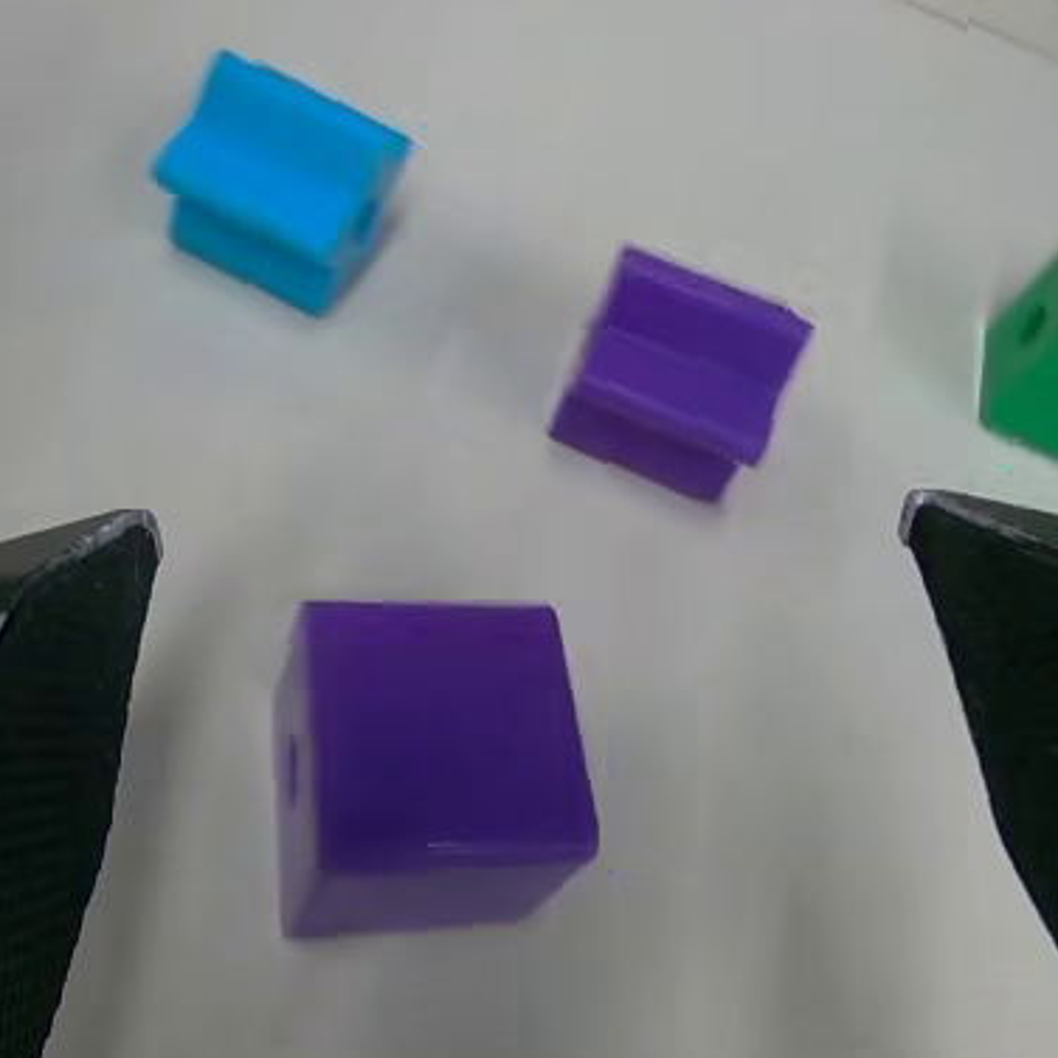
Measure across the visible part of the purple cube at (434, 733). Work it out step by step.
Real span ≈ 3.5 cm
Endpoints: (431, 603), (440, 926)
Span in the image = √((440 − 431)² + (926 − 603)²) = 323 px
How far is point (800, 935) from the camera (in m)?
0.129
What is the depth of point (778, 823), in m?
0.136
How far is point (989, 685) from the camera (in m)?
0.090
